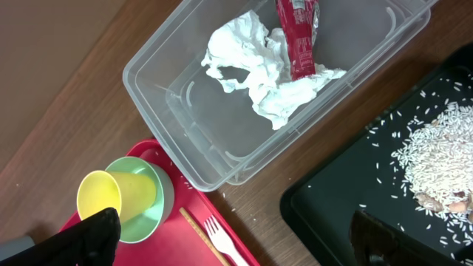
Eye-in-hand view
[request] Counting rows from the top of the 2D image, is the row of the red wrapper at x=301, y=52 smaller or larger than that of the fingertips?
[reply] Smaller
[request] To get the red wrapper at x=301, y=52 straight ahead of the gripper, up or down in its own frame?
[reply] Up
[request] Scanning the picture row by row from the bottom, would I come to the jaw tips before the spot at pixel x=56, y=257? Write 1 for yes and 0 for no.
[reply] 0
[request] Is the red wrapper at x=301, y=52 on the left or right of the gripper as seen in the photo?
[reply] Right
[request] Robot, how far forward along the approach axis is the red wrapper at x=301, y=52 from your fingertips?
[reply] 224 millimeters
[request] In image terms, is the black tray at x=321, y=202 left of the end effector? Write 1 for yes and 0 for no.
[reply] 0
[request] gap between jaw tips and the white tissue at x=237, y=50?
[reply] 233 millimeters
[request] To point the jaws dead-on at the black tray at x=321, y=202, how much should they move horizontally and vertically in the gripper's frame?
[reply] Right 106 millimeters, then down 130 millimeters
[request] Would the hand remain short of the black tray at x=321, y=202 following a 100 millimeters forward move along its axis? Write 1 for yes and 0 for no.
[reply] 1
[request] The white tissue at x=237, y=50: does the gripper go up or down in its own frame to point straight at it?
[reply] Up
